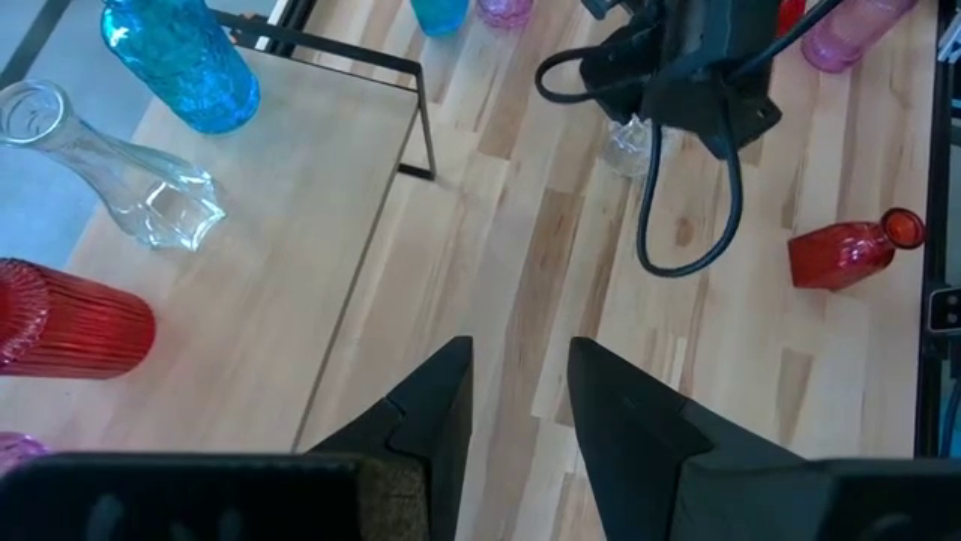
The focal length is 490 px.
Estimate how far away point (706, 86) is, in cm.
25.9
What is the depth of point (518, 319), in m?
0.484
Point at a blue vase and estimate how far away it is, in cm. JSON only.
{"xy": [165, 36], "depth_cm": 28.4}
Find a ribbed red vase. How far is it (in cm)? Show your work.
Location: (78, 328)
Endpoints: (74, 378), (78, 278)
Apparent span = √((78 - 74)² + (378 - 278)²) = 100 px
Actual span ≈ 5.8 cm
Distance = focal length · actual span / apparent span = 490 · 5.8 / 100 = 28.4 cm
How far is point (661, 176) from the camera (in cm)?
52.7
